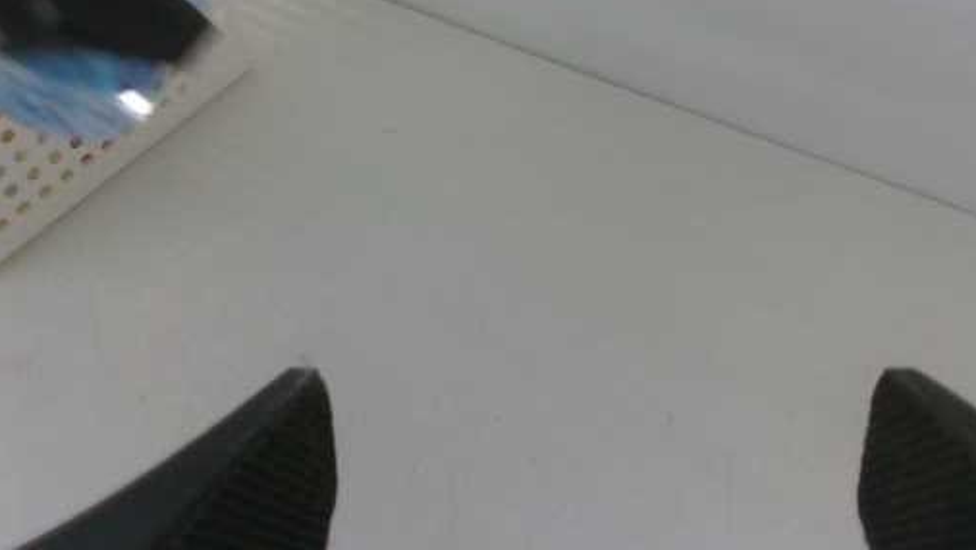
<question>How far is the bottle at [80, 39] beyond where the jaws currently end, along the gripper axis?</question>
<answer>About 173 millimetres</answer>
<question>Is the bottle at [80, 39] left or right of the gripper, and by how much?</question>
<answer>155 millimetres to the left</answer>
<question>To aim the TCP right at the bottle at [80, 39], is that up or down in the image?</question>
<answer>Up</answer>
